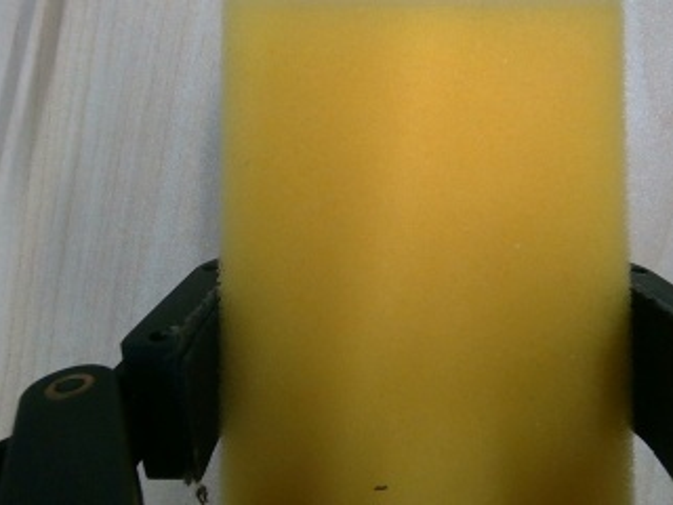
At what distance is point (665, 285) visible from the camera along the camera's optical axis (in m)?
0.076

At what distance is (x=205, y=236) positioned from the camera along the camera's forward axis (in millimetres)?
113

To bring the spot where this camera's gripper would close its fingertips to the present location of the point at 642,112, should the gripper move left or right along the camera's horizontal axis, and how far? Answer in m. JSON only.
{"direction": "right", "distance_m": 0.057}

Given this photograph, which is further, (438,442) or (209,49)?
(209,49)

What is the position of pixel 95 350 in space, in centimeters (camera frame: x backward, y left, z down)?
(-11.3, 5.7, 2.3)

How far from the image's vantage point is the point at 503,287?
6.9 centimetres

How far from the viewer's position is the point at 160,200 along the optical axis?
0.373 ft

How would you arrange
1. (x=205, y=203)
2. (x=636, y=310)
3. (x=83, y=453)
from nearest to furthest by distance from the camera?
(x=83, y=453)
(x=636, y=310)
(x=205, y=203)

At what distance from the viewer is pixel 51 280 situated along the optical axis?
0.376ft

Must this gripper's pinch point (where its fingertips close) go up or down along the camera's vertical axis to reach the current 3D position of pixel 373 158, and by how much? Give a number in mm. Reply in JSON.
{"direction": "up", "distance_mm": 22}

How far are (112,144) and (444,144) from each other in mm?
85

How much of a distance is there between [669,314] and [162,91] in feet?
0.383

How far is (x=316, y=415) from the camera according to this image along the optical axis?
71 millimetres

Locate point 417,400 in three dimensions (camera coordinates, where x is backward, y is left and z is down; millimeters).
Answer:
(-70, -13, 23)

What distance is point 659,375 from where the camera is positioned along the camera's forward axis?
0.229 ft

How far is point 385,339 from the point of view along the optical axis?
2.74 inches

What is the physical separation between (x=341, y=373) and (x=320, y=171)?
0.031 m

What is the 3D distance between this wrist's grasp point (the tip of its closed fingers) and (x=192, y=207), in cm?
5.7

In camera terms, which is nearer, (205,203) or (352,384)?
(352,384)

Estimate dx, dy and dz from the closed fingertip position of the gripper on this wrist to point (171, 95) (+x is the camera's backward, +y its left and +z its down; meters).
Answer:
(-0.002, 0.060, -0.046)

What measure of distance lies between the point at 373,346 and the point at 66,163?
0.300ft

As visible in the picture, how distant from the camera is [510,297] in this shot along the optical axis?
69mm

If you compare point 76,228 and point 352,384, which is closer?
point 352,384

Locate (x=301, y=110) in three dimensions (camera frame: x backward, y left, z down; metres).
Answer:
(-0.071, 0.005, -0.022)

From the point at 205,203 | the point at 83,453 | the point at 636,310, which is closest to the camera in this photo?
the point at 83,453

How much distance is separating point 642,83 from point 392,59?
0.259 feet
